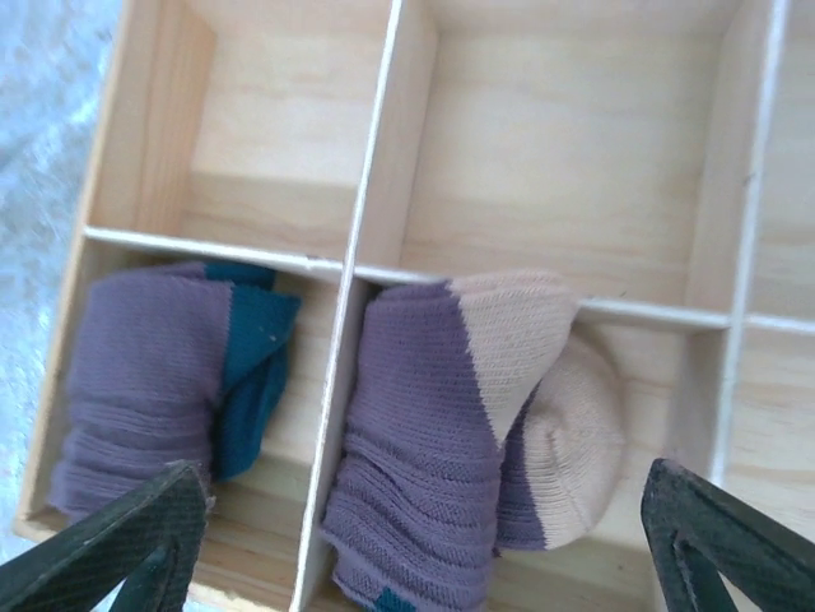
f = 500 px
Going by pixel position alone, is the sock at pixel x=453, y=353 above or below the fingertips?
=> Above
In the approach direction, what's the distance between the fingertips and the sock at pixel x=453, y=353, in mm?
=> 44
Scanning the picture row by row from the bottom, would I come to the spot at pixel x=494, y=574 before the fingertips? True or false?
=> True
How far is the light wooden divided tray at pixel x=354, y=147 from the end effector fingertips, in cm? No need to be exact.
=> 15
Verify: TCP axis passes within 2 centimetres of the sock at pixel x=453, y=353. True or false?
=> True
